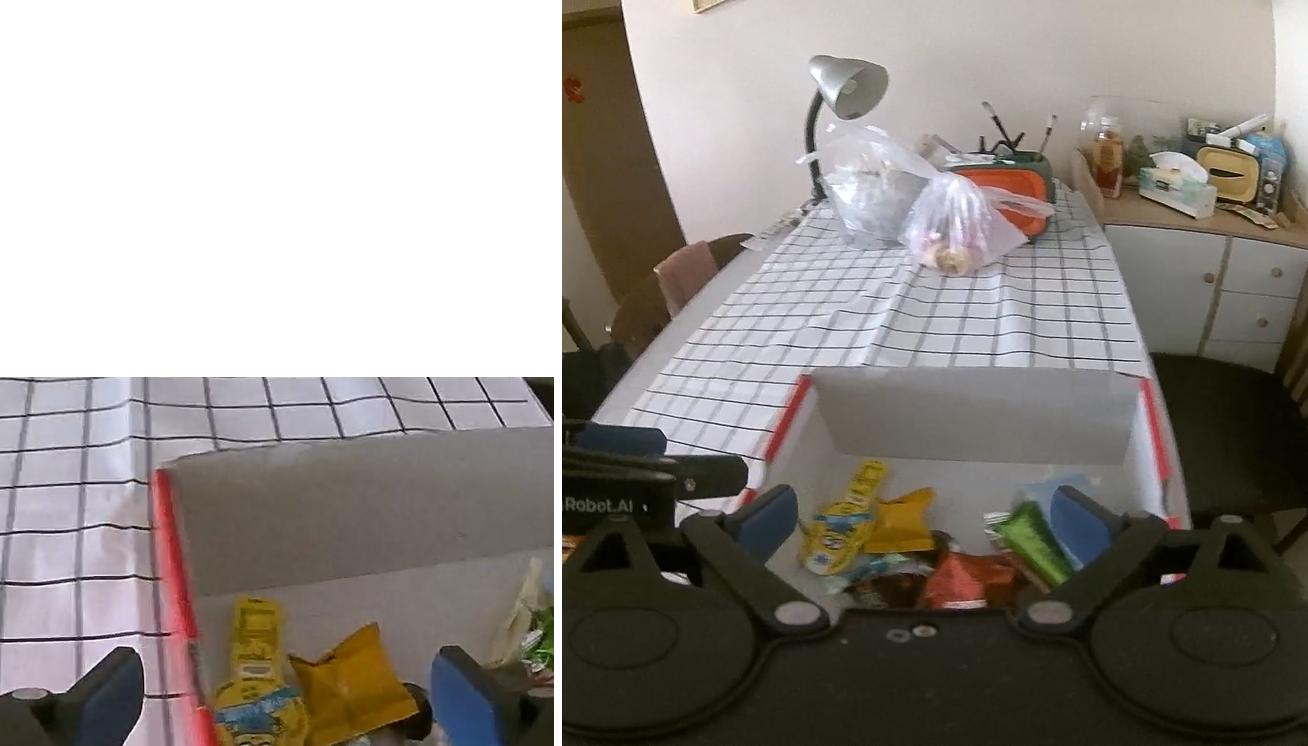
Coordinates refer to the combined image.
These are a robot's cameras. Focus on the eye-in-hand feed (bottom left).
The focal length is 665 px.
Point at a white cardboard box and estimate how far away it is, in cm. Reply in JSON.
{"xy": [383, 513], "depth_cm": 36.0}
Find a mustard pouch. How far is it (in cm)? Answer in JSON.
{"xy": [352, 691], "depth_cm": 32.2}
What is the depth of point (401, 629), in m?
0.379
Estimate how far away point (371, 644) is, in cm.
34.0
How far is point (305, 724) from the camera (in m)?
0.320
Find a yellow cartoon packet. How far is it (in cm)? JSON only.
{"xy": [256, 734], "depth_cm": 31.4}
